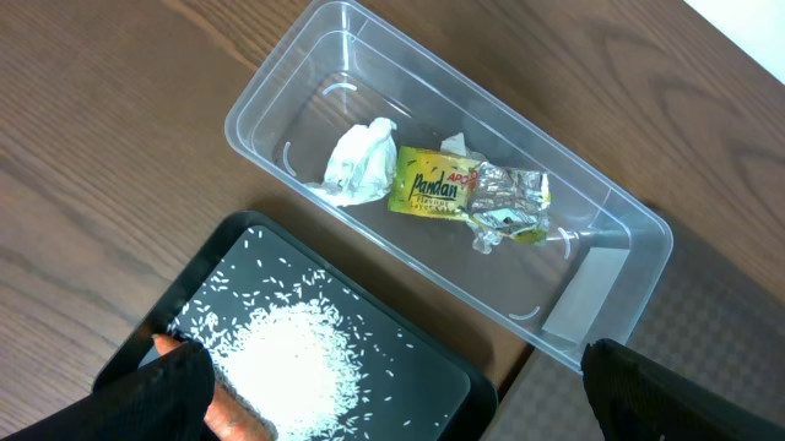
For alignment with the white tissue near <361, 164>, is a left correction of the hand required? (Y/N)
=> Y.
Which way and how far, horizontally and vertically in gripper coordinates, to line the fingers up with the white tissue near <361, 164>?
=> 28 mm to the left and 30 mm down.
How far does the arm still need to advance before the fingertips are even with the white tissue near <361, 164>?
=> 242 mm.
